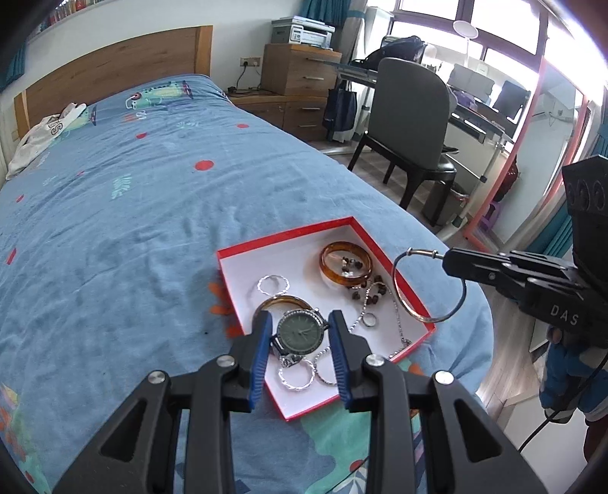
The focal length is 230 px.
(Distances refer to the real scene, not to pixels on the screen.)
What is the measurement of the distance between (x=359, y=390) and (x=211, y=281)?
246 mm

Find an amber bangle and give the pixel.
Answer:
[346,262]

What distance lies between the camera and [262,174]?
45.0cm

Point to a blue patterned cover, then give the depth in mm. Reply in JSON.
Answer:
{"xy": [133, 228], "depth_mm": 311}

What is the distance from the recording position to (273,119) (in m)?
1.497

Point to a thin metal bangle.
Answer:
[464, 290]

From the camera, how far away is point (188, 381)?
0.068m

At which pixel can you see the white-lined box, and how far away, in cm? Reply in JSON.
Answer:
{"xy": [228, 258], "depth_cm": 28.4}

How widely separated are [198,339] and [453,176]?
130.7 centimetres

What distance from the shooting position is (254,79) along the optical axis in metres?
1.497

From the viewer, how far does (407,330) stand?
0.271 m

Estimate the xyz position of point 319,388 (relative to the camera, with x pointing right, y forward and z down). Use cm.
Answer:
(2.0, 22.1, 14.2)

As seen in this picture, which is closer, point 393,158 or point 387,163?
point 393,158

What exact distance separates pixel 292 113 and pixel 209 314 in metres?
1.728

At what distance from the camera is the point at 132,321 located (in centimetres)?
22.0

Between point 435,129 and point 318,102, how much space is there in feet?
3.863

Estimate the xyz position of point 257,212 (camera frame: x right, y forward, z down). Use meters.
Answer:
(-0.072, 0.375, -0.072)

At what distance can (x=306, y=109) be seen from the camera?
1567 mm

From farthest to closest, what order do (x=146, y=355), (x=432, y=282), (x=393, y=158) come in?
(x=393, y=158) > (x=432, y=282) > (x=146, y=355)

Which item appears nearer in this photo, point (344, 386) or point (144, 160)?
point (344, 386)

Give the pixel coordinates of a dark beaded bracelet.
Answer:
(371,295)

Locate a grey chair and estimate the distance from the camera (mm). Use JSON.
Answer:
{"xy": [410, 125], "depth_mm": 812}

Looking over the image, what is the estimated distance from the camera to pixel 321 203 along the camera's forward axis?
1.340ft
